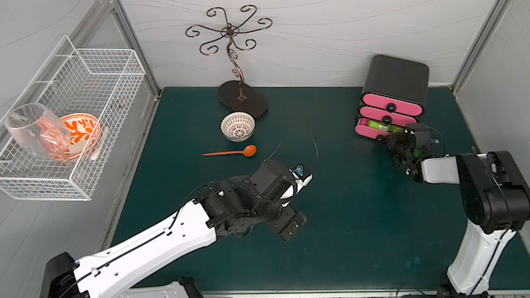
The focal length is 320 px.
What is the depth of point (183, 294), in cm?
64.0
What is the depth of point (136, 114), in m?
1.191
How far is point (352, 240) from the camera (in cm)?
87.3
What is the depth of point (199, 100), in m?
1.202
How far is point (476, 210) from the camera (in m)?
0.542
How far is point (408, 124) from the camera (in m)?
0.858
